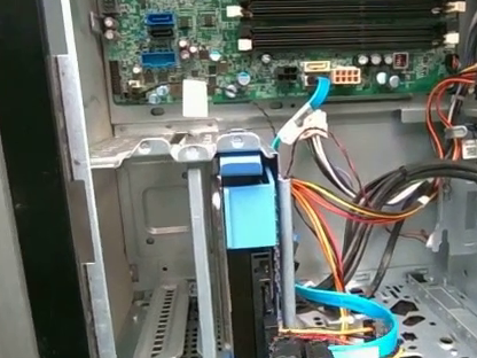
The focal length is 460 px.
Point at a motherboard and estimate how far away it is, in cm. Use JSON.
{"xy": [249, 5], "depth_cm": 29.5}
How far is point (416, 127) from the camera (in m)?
0.35
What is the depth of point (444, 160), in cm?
28.4
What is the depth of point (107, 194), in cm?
29.7
